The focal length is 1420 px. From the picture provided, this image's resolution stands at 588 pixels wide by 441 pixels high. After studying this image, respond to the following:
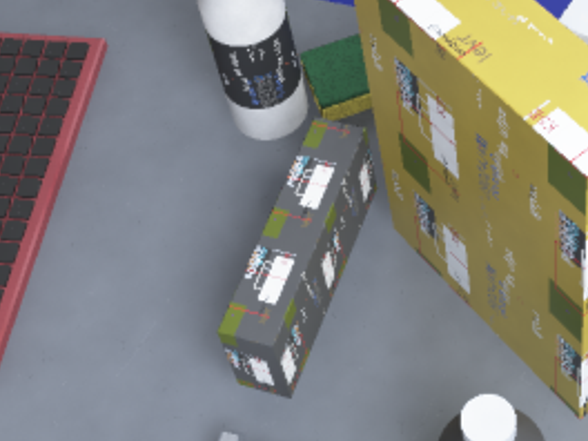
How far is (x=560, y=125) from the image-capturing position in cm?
71.8

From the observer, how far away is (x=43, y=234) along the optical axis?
3.552ft

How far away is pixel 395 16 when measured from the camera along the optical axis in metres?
0.791

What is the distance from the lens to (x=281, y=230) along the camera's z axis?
963 millimetres

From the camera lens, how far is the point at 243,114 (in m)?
1.082

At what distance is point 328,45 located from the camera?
1112 millimetres

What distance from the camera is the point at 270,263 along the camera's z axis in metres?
0.950

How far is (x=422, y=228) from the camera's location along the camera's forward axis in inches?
38.71

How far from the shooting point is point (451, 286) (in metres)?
1.007
